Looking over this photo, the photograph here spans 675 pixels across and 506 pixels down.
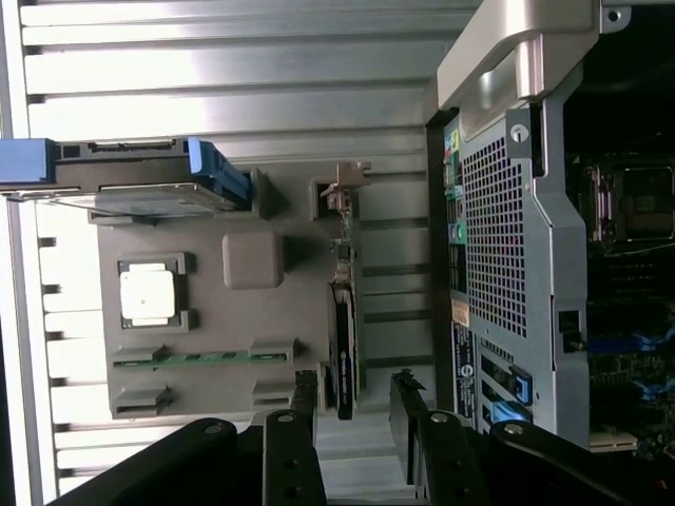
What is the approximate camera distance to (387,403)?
0.360m

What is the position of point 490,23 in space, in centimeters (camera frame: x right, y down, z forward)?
(7.6, -11.6, 20.3)

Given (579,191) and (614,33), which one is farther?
(579,191)

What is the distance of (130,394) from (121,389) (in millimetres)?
16

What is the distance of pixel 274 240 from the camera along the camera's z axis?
0.209 meters

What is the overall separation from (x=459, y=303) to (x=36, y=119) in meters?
0.382

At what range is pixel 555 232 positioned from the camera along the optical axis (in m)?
0.188

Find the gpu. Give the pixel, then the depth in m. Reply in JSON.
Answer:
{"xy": [343, 317], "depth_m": 0.274}

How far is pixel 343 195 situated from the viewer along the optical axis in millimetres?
267

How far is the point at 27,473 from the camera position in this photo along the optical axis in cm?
35.8

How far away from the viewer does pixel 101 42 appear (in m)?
0.346

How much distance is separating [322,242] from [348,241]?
72 mm

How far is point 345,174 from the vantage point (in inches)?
8.92

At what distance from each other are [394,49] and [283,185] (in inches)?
5.87

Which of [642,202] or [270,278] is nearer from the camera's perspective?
[270,278]

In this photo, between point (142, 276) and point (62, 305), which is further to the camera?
point (62, 305)

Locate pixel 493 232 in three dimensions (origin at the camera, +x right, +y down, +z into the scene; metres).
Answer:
(0.096, -0.016, 0.254)

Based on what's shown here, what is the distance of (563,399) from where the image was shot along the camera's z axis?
191 millimetres
